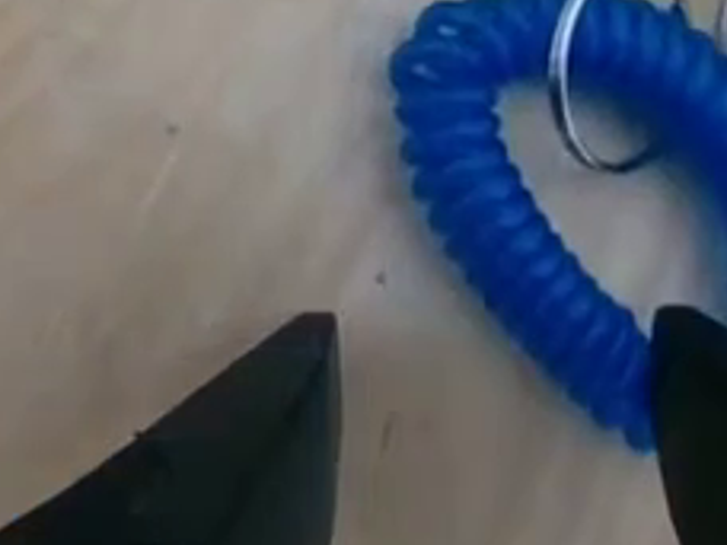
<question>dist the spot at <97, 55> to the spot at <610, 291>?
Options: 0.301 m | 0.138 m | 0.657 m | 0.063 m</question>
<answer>0.063 m</answer>
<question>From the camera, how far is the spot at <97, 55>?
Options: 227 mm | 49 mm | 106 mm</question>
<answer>106 mm</answer>
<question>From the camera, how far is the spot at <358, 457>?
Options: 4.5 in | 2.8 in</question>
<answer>4.5 in</answer>
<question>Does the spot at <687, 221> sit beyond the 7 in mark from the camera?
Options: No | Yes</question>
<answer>No</answer>
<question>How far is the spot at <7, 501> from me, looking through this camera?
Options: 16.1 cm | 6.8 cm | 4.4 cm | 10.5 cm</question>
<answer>10.5 cm</answer>
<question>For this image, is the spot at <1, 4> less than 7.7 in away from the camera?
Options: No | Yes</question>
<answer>Yes</answer>
